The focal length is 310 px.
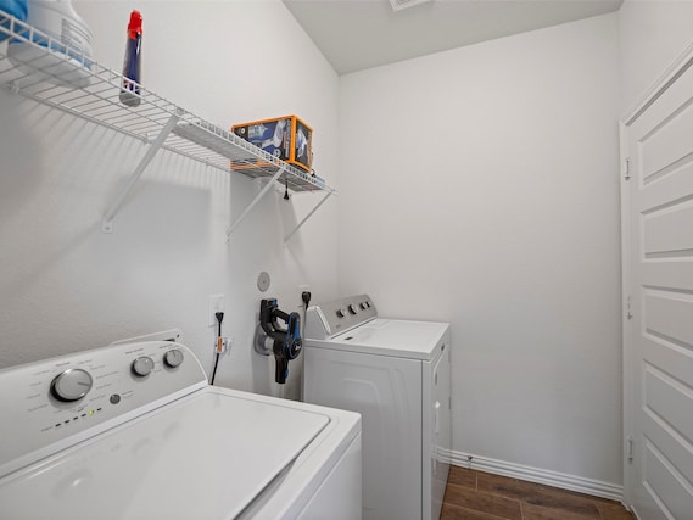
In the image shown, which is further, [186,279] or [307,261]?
[307,261]

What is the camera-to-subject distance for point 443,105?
7.36ft

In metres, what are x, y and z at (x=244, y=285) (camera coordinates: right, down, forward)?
(-0.49, 0.12, 1.54)

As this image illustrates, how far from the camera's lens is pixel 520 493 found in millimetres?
1811

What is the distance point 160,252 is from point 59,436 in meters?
0.60

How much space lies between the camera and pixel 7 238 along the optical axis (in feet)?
2.60

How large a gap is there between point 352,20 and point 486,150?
4.00ft

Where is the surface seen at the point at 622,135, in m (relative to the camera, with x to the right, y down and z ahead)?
(1.60, -0.72, 1.73)

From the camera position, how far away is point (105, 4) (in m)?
0.98

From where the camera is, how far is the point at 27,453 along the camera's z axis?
0.66 meters

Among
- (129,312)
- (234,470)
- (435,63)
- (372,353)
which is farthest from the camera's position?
(435,63)

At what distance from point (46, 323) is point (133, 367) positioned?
0.24m

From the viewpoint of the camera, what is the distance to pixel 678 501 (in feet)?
4.08

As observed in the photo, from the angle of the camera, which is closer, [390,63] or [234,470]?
[234,470]

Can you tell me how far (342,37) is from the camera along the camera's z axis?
216cm

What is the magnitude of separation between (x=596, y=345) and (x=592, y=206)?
33.4 inches

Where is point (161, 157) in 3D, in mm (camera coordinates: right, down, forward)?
(-659, -367, 1148)

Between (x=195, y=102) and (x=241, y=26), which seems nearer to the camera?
(x=195, y=102)

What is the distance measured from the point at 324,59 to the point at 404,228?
4.69 feet

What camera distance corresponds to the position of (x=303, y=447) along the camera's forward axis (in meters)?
0.77

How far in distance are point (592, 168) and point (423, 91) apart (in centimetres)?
126

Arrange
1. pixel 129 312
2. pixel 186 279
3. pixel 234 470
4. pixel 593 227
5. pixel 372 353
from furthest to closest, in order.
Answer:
pixel 593 227, pixel 372 353, pixel 186 279, pixel 129 312, pixel 234 470

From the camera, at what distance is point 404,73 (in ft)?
7.76
